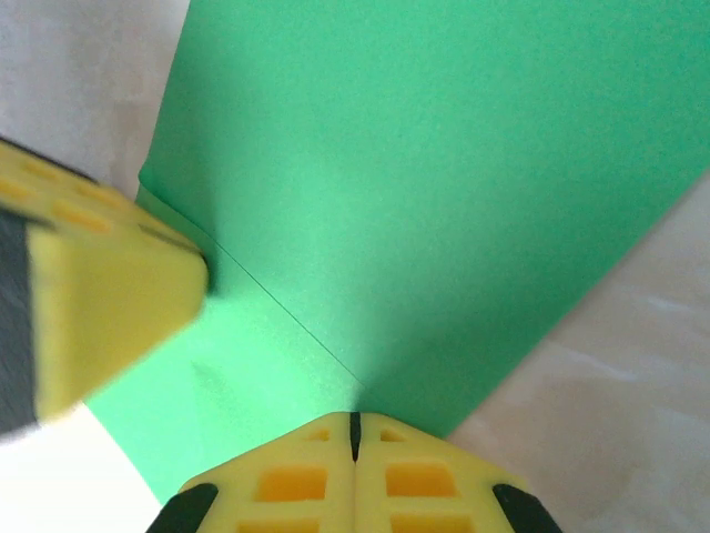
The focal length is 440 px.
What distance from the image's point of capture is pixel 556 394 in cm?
7.2

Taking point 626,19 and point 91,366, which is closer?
point 626,19

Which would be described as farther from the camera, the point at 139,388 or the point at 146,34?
the point at 139,388

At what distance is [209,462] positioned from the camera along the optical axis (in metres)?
0.124

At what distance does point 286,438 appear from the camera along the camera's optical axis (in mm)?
79

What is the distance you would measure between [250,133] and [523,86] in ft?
0.176

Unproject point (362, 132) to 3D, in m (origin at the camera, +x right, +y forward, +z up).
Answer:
(0.001, 0.078, 0.025)

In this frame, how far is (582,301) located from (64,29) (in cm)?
13.7

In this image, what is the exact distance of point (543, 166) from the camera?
2.56 inches

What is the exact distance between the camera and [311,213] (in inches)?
3.44

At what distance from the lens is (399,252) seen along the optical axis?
80 mm

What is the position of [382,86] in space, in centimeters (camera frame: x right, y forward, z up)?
(0.5, 7.4, 3.2)

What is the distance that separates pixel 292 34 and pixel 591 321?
72 mm

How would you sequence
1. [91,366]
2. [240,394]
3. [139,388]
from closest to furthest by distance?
[91,366], [240,394], [139,388]

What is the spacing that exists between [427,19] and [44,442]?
20.9cm

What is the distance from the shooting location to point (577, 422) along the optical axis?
71 millimetres

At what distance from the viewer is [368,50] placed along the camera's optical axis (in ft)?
0.242

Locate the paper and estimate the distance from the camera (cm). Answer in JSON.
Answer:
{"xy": [444, 167], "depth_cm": 7.2}
